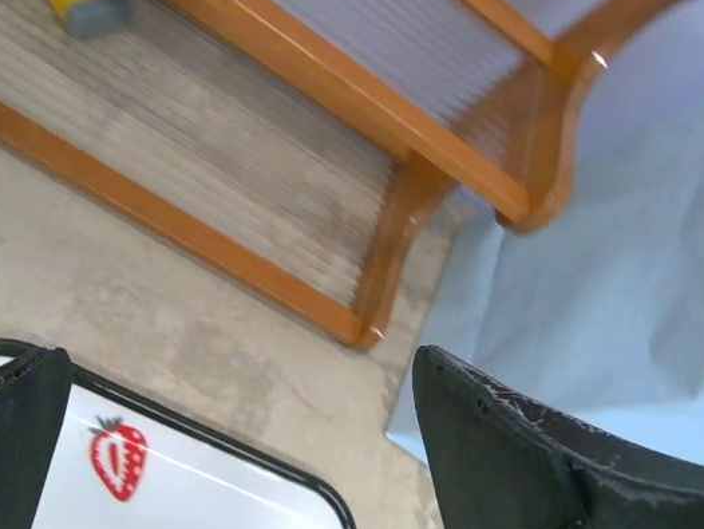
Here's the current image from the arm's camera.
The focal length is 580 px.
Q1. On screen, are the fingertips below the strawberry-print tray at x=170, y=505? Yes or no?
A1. no

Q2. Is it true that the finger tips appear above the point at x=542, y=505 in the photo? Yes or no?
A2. yes

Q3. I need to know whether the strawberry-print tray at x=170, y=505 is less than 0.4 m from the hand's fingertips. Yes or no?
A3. yes

